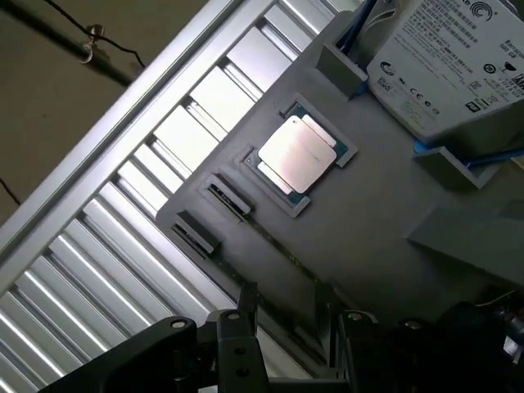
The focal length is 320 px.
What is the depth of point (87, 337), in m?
0.253
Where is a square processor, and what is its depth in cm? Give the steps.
Location: (295, 151)
Opposite edges: (275, 131), (321, 174)
Apparent size = √((321 − 275)² + (174 − 131)²) = 63 px
Real size ≈ 4.2 cm
Depth = focal length × real size ÷ apparent size = 320 × 4.2 ÷ 63 = 21.3 cm
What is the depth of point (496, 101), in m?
0.139
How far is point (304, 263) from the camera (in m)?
0.232
